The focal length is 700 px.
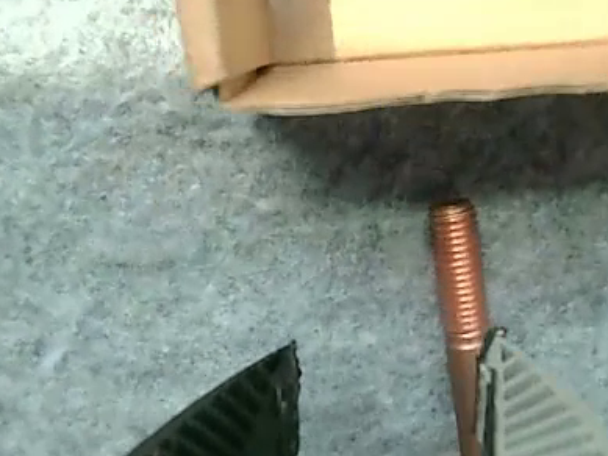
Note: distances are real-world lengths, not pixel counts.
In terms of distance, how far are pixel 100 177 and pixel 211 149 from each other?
0.025 meters

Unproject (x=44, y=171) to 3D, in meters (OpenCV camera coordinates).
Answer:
(-0.056, -0.012, 0.156)

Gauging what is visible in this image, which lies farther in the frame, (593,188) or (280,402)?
(593,188)

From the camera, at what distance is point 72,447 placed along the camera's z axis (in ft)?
0.555

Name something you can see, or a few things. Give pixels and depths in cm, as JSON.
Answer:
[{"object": "lone copper bolt", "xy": [463, 308], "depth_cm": 15.3}]

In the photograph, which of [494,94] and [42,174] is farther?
[42,174]

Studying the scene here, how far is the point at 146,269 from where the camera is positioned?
16.0 cm

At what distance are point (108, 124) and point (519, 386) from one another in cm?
10.0

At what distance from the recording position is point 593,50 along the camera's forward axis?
13.8 centimetres

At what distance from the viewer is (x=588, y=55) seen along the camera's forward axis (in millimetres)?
135

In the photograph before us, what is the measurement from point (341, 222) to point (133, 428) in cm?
7.0

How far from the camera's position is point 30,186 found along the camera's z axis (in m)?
0.157

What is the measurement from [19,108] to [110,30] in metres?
0.026

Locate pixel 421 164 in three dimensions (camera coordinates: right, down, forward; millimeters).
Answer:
(26, -14, 154)

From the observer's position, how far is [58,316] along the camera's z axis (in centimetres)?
16.3

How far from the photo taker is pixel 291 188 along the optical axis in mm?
156

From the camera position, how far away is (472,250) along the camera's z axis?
153mm
